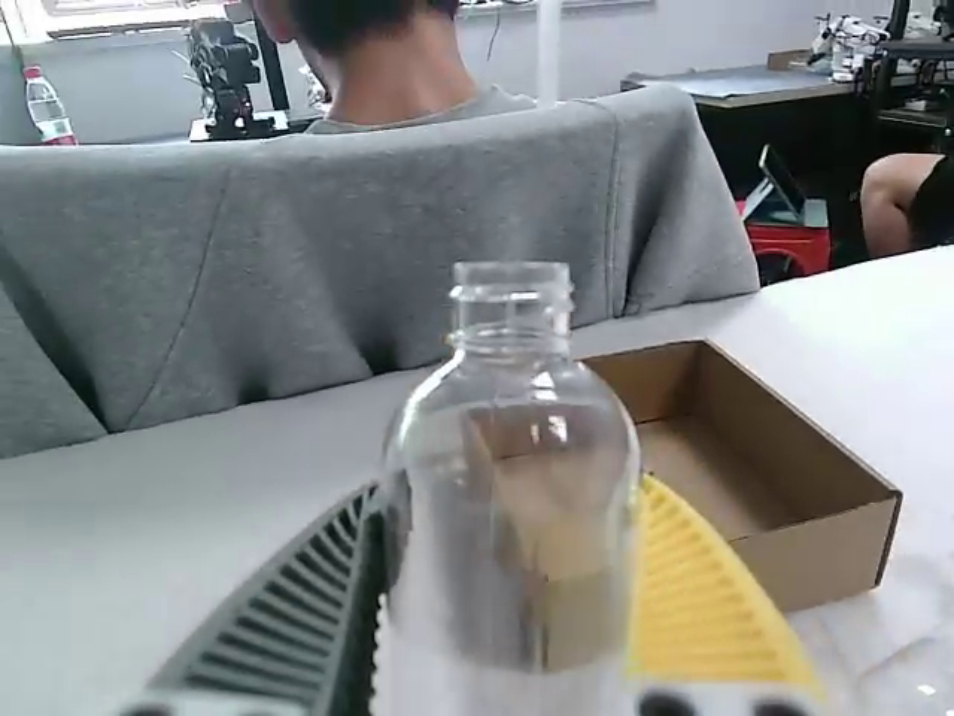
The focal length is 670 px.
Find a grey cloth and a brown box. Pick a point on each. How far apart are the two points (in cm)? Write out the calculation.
Grey cloth: at (216, 276), depth: about 41.6 cm
Brown box: at (726, 431), depth: about 38.9 cm
Offset across the image: about 31.8 cm
Depth offset = 41.6 - 38.9 = 2.7 cm
Total distance = sqrt(offset across the image^2 + depth offset^2) = sqrt(31.8^2 + 2.7^2) = 31.9 cm
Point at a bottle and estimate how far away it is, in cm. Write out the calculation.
Position in the image: (512, 451)
Edge pixels: (382, 489), (634, 489)
Size in the image = 634 - 382 = 252 px
Actual size: about 4.2 cm
Distance from the camera = focal length * actual size / size in the image = 670 * 4.2 / 252 = 11.2 cm
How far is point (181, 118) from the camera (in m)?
1.838
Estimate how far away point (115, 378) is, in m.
0.441
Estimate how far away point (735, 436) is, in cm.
38.0
